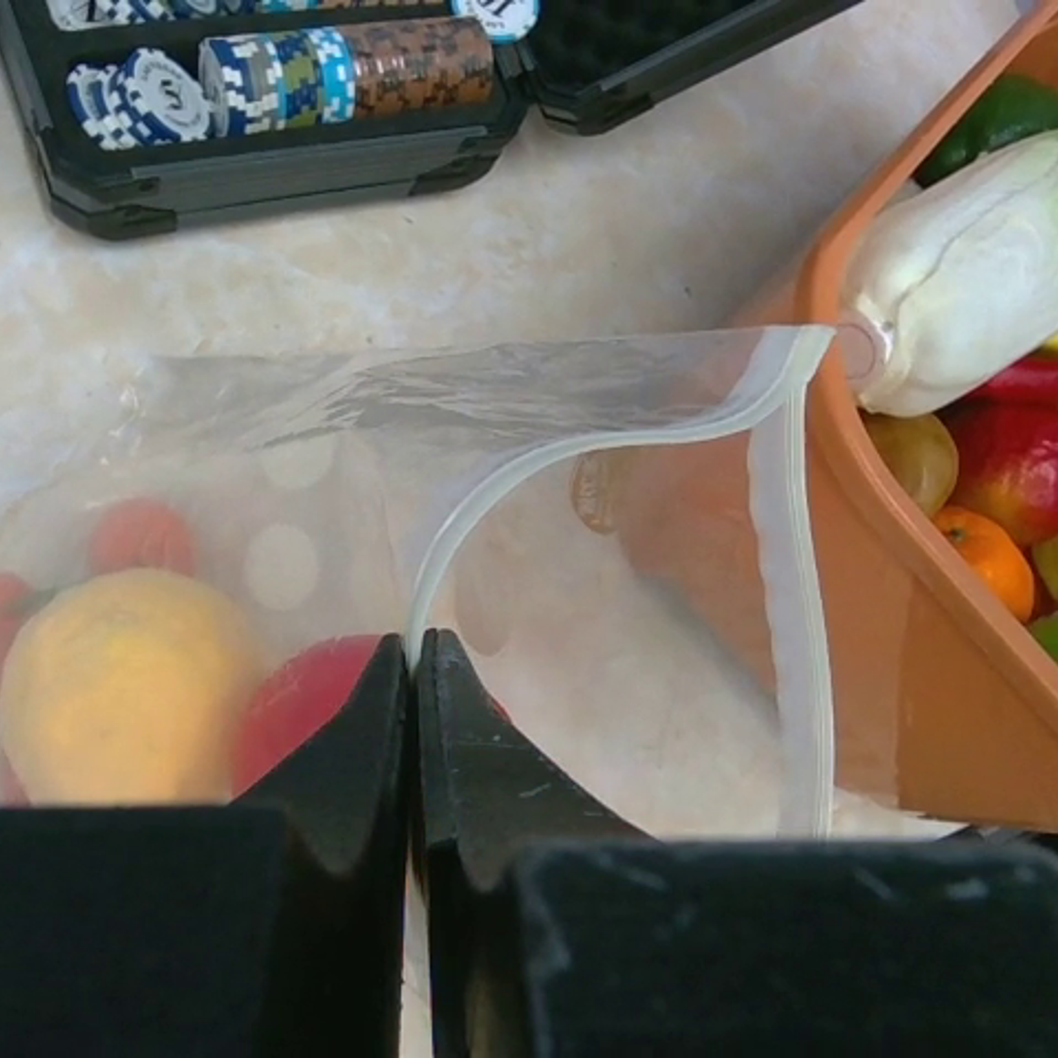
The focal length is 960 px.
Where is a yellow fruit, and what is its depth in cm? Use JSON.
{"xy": [135, 660], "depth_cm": 25.9}
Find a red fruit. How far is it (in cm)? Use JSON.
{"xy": [1026, 457], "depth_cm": 43.9}
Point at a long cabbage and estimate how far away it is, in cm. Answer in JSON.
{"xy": [999, 254], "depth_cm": 32.3}
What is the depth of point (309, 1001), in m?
0.04
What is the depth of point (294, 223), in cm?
43.2
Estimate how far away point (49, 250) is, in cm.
39.0
